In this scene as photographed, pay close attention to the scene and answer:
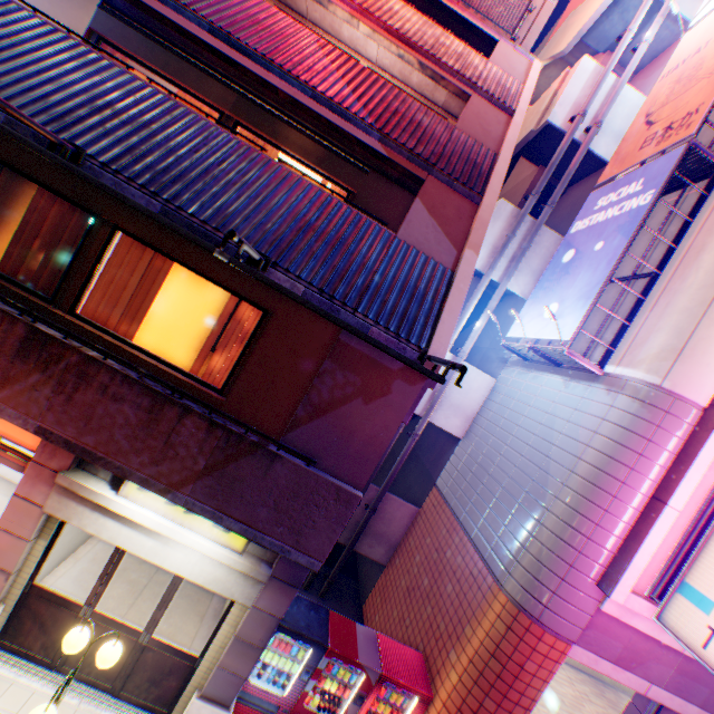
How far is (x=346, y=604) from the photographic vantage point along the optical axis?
10.9 m

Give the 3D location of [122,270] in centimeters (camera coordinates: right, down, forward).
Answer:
(-389, -143, 591)

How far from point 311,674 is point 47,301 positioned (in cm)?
788

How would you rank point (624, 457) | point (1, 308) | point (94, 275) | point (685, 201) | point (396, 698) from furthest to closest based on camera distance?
point (685, 201)
point (396, 698)
point (624, 457)
point (94, 275)
point (1, 308)

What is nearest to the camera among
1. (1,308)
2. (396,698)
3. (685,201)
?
(1,308)

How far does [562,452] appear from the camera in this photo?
273 inches

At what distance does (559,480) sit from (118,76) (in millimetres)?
9607

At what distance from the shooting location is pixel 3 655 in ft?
18.6

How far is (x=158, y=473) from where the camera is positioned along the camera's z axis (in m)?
4.55

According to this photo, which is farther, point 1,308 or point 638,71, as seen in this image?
point 638,71

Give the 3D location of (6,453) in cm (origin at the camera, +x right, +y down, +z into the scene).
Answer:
(-584, 161, 595)

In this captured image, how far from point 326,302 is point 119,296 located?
3.80m

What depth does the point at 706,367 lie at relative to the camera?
5.87m

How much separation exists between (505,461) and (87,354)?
8266 mm

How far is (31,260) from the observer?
5.81 meters

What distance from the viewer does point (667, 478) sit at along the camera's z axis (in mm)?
5832

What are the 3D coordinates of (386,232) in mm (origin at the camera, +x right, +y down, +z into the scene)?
(454, -1911, 5484)

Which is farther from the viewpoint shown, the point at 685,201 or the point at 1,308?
the point at 685,201

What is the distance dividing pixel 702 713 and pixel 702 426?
5.39 meters

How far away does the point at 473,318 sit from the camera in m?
14.9

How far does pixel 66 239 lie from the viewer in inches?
229

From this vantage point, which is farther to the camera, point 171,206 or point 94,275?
point 94,275

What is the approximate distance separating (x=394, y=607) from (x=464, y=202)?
32.7ft
